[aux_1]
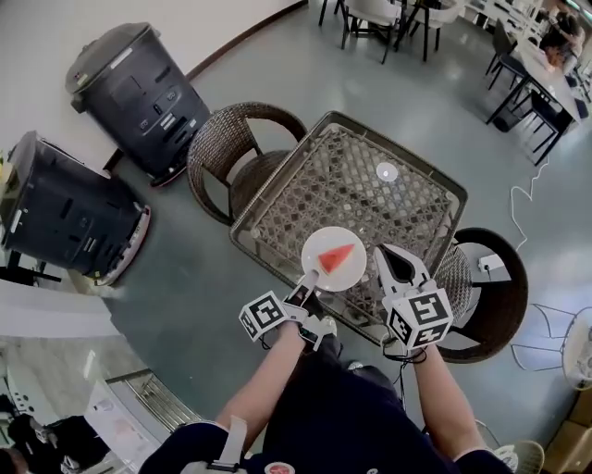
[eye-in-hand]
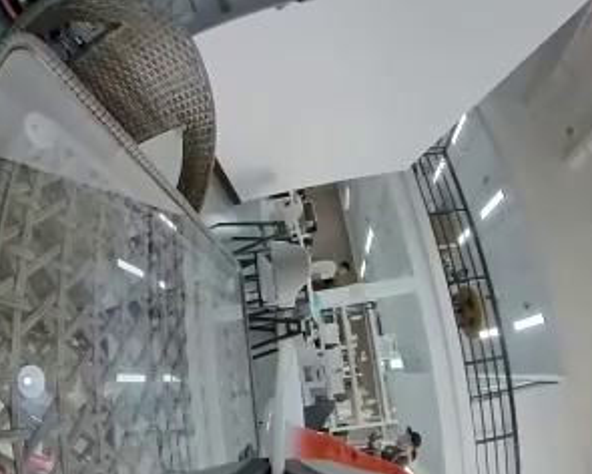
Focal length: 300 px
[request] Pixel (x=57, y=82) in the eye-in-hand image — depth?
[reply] 0.21m
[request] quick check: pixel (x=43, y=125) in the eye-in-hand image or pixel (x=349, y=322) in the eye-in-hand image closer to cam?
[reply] Pixel (x=43, y=125) in the eye-in-hand image
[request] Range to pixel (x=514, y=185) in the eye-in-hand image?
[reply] 4.87m
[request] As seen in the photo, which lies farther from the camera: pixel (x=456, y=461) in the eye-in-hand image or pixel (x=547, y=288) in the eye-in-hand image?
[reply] Pixel (x=547, y=288) in the eye-in-hand image
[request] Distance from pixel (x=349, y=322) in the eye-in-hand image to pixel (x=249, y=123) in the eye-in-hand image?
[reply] 3.25m
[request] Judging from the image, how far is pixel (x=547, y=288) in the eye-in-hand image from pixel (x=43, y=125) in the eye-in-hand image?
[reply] 6.07m
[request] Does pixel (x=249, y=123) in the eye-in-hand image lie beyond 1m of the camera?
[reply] Yes
